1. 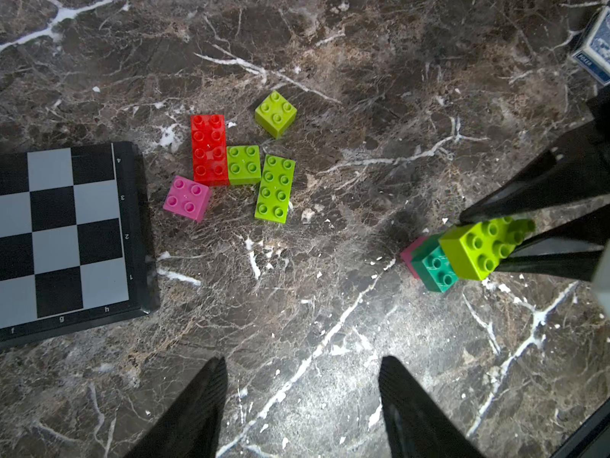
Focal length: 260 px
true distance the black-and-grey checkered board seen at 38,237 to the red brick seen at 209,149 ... 15 cm.
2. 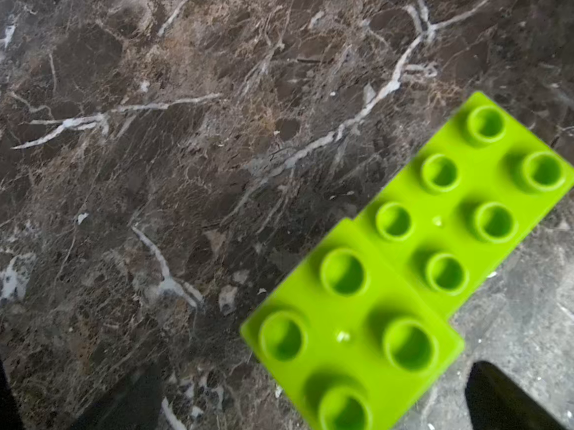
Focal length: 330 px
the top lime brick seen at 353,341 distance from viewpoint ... 6 cm.
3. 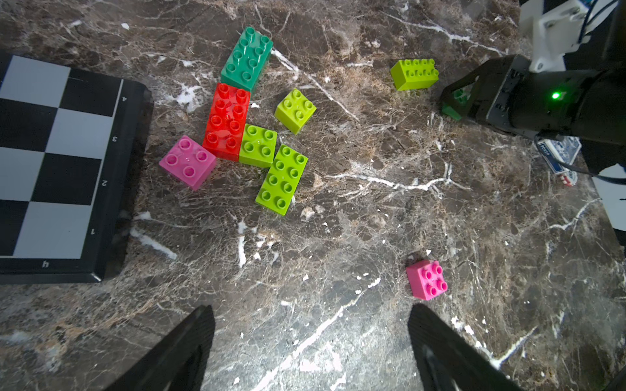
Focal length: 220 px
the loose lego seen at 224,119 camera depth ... 20 cm.
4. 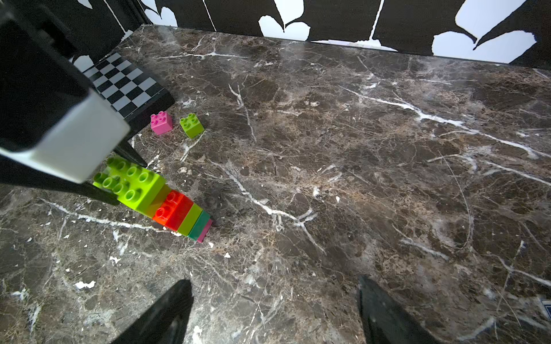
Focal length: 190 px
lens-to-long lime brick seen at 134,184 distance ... 16 cm.
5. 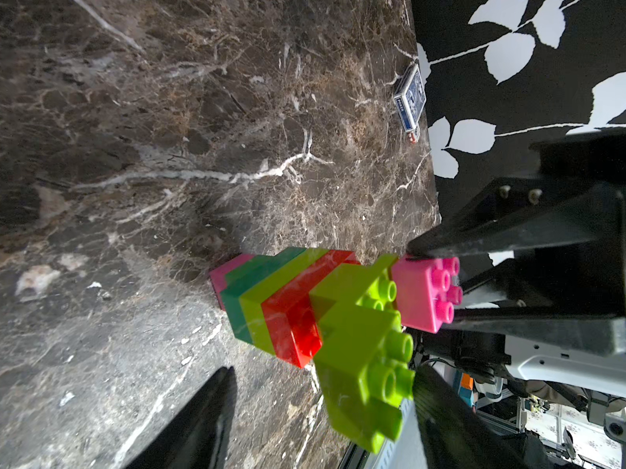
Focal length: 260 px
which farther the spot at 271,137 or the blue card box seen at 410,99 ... The blue card box seen at 410,99.
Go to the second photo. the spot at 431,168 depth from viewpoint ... 8 cm.
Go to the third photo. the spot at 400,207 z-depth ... 27 cm.
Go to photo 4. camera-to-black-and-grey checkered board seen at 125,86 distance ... 43 cm.
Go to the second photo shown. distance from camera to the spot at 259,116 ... 23 cm.
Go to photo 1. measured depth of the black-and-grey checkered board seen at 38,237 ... 20 cm.
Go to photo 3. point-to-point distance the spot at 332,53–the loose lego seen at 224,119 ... 17 cm.
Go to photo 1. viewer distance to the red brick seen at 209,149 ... 24 cm.
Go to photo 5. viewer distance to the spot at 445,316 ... 13 cm.
